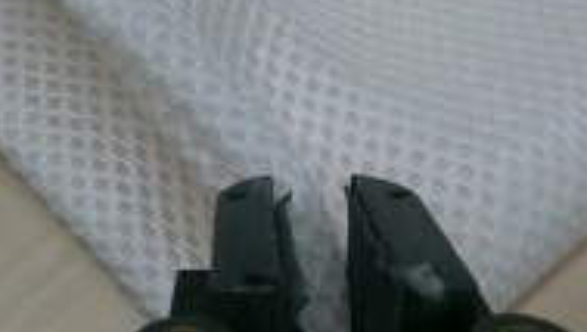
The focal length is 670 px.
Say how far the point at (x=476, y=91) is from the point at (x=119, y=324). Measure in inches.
3.3 in.
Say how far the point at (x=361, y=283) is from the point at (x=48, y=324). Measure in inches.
2.7 in.
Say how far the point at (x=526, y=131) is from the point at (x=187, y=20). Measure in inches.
2.6 in.
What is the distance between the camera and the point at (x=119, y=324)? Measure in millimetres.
121 mm.
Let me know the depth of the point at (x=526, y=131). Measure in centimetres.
13.0 cm.
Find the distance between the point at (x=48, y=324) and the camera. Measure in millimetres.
125 mm.
